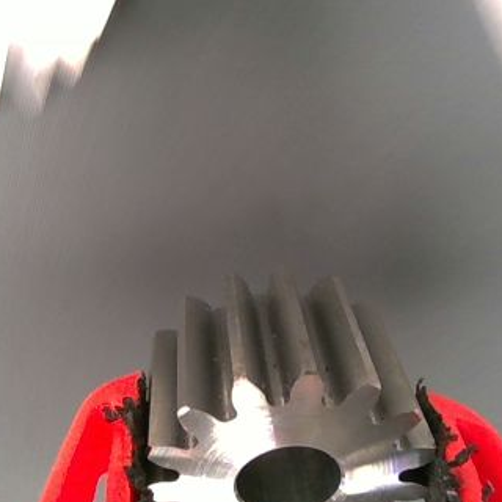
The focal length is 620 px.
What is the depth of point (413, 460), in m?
0.08
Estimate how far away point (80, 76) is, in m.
0.14
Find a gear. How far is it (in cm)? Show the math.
Position in the image: (262, 363)
Edges: (151, 421), (424, 421)
Apparent size = 424 - 151 = 273 px
True size: about 3.6 cm
Distance from the camera = focal length * true size / apparent size = 620 * 3.6 / 273 = 8.2 cm
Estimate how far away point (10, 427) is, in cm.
18.5
